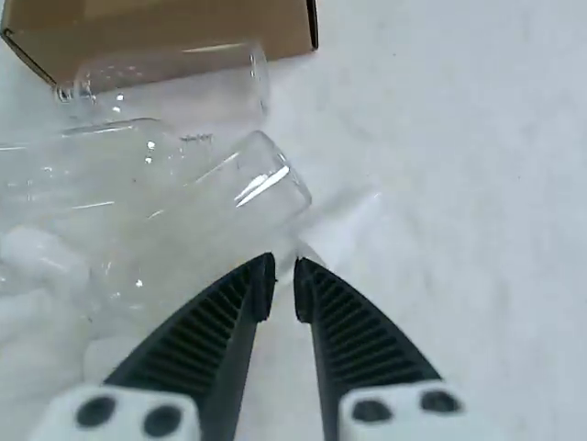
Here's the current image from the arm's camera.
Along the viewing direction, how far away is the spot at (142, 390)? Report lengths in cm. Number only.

7.8

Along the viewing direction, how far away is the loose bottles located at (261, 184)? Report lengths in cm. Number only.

21.4

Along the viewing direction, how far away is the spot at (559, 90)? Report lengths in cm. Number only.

21.7

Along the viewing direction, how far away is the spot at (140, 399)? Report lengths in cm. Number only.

7.4

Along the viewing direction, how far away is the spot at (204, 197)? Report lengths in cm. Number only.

21.5

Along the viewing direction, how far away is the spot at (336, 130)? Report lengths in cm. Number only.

22.4

